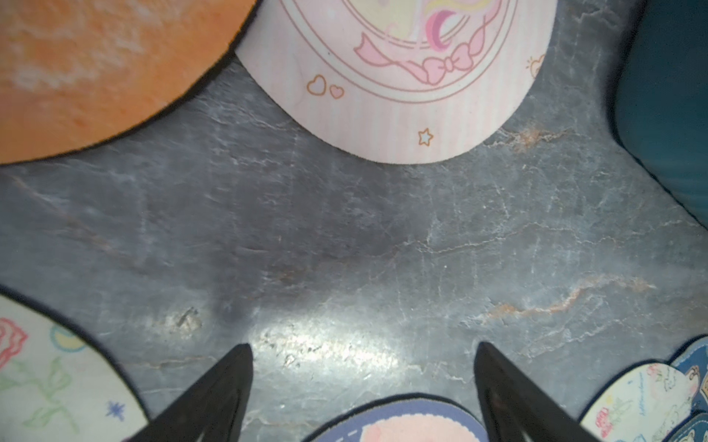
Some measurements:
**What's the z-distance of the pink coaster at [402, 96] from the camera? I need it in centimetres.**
Around 11.8 cm.

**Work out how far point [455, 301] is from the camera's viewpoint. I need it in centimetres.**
Around 14.5 cm.

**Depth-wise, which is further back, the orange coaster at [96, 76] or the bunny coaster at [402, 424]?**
The bunny coaster is farther.

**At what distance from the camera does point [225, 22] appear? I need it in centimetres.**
Maybe 8.8 cm.

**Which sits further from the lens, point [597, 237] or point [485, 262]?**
Point [597, 237] is deeper.

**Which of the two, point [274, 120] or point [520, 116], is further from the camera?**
It would be point [520, 116].

